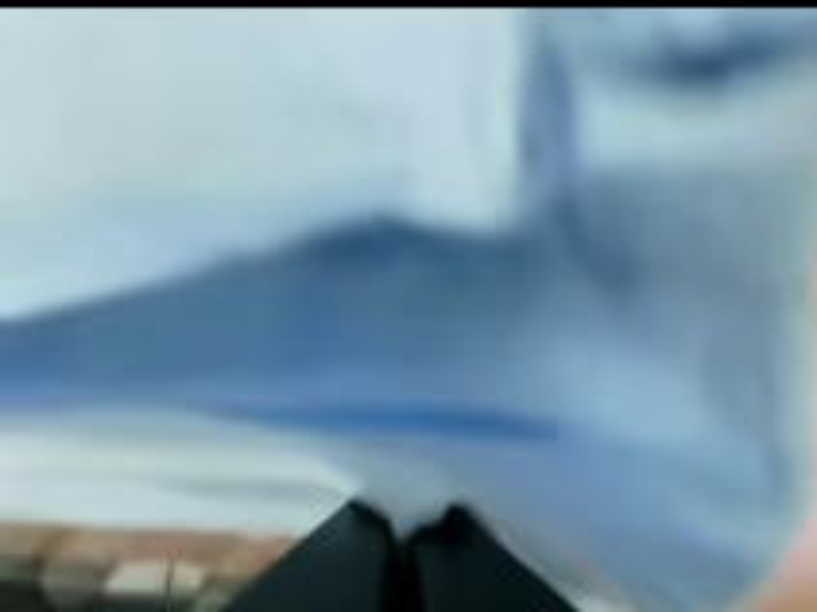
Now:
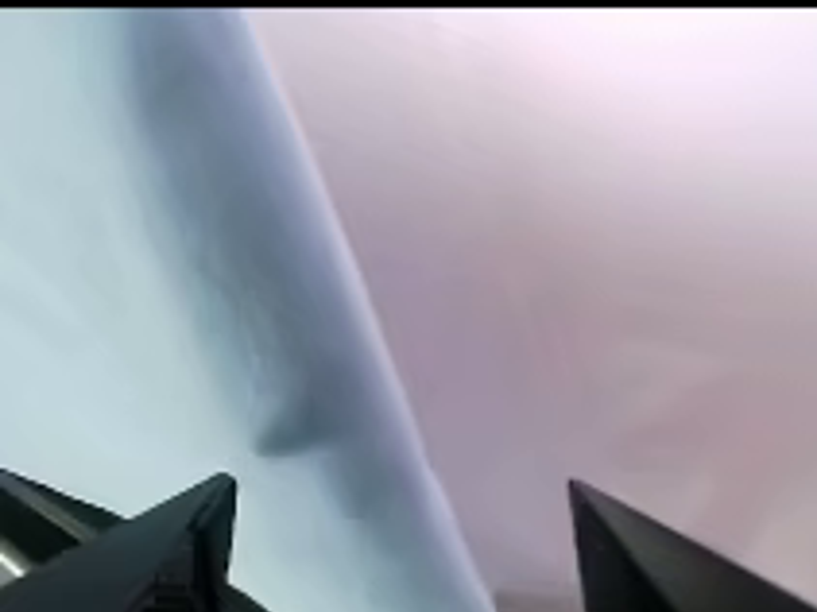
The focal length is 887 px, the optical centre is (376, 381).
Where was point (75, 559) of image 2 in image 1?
on the gripper
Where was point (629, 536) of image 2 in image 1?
on the gripper
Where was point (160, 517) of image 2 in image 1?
on the gripper
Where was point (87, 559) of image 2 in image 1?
on the gripper
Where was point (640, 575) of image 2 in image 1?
on the gripper
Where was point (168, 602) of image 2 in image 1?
on the gripper
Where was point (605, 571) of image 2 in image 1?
on the gripper
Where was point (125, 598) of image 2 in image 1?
on the gripper
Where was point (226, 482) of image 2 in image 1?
on the gripper
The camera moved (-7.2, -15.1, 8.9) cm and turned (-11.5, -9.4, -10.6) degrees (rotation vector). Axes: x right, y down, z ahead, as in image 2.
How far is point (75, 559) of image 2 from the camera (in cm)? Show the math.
Same point in image 1: it moves with the camera, so can't triangulate
Depth ≈ 12.3 cm
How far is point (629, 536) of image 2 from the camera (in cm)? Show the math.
Same point in image 1: it moves with the camera, so can't triangulate
Depth ≈ 13.9 cm
